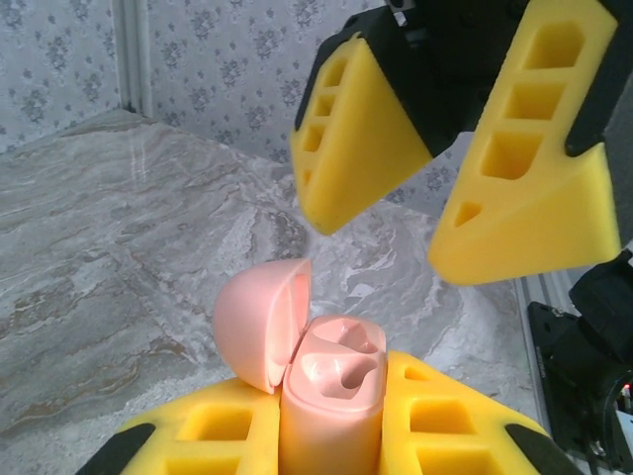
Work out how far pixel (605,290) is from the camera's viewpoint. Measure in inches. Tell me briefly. Pixel (605,290) appears at a camera distance of 13 inches.
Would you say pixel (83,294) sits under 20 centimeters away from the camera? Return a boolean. False
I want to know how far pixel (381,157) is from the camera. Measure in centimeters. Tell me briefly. The depth of pixel (381,157) is 13 centimeters.
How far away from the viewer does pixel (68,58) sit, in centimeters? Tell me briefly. The range from the camera to pixel (68,58) is 60 centimeters.
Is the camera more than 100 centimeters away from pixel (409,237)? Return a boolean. False
